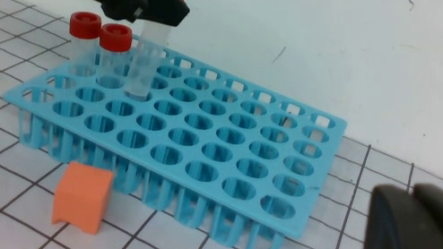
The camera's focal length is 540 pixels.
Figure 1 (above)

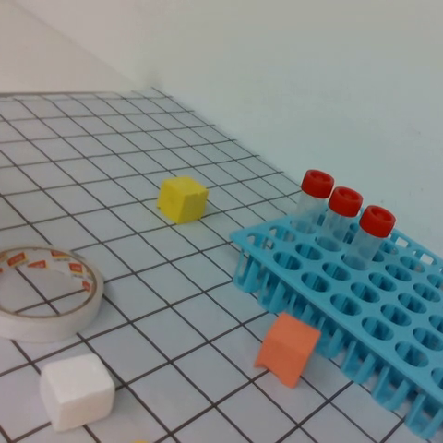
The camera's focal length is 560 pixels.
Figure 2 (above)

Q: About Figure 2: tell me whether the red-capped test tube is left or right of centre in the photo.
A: Right
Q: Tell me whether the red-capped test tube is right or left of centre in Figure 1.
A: Left
